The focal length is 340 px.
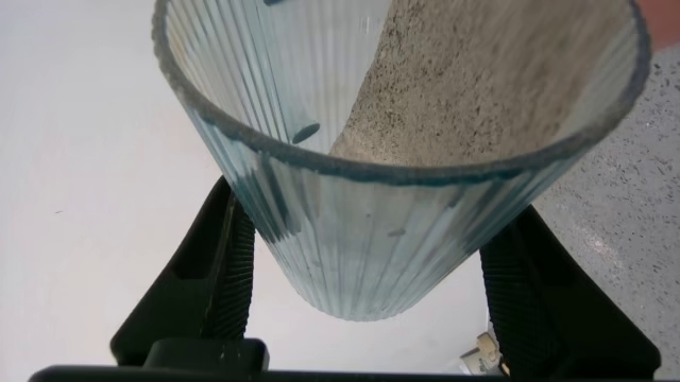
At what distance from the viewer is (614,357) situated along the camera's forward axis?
64mm

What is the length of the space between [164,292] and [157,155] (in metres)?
0.34

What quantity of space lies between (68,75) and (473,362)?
1.25 metres

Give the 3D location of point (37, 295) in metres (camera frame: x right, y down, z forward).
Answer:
(-0.368, 0.132, 0.423)

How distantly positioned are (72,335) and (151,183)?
0.29 metres

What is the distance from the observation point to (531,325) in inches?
3.08

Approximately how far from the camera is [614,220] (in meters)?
0.26

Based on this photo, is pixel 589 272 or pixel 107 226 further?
pixel 107 226

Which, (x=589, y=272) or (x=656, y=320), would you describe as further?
(x=589, y=272)

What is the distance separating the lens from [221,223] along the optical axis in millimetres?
91

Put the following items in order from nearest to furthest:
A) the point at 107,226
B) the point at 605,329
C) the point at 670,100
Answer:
the point at 605,329 → the point at 670,100 → the point at 107,226

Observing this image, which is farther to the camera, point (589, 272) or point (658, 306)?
point (589, 272)

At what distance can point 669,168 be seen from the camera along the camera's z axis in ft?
0.65

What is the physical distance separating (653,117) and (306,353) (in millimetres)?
656

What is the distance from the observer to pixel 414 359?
92.8cm

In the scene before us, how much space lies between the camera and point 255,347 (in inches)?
2.43

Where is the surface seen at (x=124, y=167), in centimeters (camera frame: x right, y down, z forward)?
(-22.2, -2.4, 36.3)

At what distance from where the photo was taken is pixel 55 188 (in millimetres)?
348

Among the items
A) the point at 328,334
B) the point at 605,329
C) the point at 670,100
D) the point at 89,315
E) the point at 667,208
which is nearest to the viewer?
the point at 605,329

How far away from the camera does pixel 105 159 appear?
13.78 inches

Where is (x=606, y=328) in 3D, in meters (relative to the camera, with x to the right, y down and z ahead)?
(0.055, 0.028, 0.068)

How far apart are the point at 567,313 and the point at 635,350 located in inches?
0.45

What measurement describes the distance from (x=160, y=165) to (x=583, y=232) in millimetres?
430
